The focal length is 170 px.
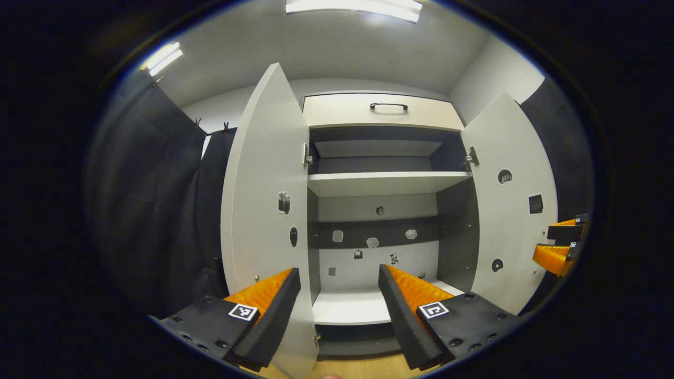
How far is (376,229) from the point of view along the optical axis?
0.61 m

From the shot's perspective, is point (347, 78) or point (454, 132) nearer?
point (454, 132)

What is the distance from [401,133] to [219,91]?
250.5 cm

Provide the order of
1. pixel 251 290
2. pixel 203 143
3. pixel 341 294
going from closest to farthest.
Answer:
pixel 251 290 → pixel 341 294 → pixel 203 143

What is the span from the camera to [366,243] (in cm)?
61.5

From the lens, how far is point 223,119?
130.9cm

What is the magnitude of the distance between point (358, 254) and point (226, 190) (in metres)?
0.59

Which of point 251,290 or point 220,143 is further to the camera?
point 220,143

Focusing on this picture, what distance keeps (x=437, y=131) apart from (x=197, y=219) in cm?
120.0

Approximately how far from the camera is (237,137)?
159mm

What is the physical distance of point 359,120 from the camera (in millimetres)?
434

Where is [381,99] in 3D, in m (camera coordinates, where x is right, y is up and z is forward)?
(0.143, 0.332, 0.446)

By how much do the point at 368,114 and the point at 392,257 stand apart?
1.958 ft

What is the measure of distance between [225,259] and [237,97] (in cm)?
216.3

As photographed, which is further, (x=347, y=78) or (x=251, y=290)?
(x=347, y=78)

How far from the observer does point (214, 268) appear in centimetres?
65.6

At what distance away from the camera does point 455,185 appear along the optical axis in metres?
0.47

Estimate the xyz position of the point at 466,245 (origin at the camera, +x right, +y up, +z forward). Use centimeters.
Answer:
(39.9, -18.6, 37.5)

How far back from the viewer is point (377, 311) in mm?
410

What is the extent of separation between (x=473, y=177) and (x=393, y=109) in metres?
0.33

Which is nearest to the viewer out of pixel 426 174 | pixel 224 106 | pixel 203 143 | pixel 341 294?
pixel 426 174

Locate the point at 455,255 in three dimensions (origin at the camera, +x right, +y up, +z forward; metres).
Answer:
(0.405, -0.247, 0.426)

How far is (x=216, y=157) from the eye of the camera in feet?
2.67
